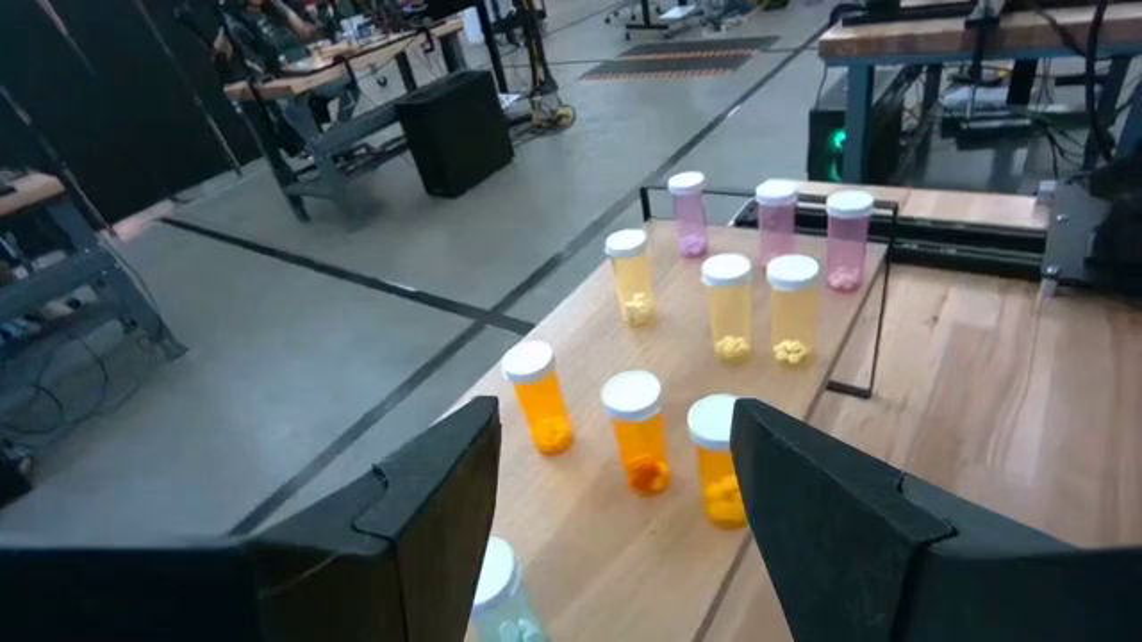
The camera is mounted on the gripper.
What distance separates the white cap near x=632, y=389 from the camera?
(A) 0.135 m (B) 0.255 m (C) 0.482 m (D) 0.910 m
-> (B)
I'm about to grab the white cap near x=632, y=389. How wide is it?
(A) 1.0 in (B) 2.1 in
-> (A)
